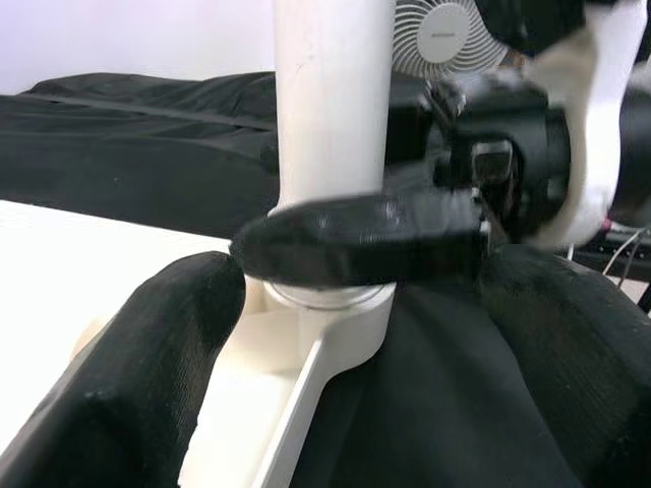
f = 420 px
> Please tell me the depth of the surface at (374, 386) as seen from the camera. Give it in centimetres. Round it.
17 centimetres
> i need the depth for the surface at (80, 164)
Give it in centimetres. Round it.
31 centimetres
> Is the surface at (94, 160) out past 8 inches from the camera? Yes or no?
yes
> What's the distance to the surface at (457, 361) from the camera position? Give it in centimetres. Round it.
18 centimetres
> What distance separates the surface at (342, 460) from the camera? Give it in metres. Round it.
0.14 metres
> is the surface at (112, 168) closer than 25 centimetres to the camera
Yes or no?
no
